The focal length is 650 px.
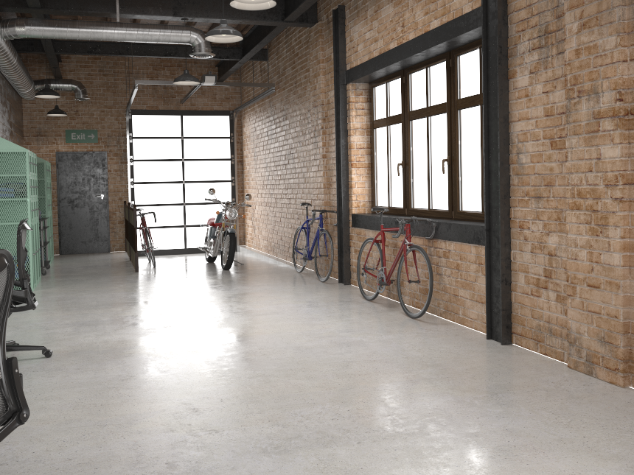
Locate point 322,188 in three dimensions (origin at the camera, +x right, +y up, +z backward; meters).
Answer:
(0.08, 0.69, -9.13)

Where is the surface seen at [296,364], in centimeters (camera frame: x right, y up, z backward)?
(-15, -91, -473)

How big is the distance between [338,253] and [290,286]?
0.77 m

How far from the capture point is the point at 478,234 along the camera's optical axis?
18.3 feet

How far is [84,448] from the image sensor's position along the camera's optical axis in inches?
129

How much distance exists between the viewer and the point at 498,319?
5.28 metres

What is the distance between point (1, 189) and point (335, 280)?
4.47m

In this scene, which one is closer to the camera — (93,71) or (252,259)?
(252,259)

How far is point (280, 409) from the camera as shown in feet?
12.5

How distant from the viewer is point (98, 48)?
10819mm

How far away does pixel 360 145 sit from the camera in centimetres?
824

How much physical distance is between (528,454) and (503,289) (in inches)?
85.2

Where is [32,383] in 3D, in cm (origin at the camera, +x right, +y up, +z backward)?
(-191, -98, -439)

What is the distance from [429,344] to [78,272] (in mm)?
6883

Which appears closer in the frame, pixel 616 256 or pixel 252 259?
pixel 616 256

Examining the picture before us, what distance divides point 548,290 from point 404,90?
3312mm

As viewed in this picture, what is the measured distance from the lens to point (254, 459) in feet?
10.2

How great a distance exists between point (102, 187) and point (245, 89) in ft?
11.9

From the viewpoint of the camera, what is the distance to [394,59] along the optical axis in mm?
6880

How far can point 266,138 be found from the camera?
1215 cm

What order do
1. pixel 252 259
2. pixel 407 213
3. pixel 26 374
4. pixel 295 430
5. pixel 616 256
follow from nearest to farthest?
pixel 295 430 → pixel 616 256 → pixel 26 374 → pixel 407 213 → pixel 252 259

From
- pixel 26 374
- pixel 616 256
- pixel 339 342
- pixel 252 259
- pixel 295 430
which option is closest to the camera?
pixel 295 430

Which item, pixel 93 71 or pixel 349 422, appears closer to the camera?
pixel 349 422
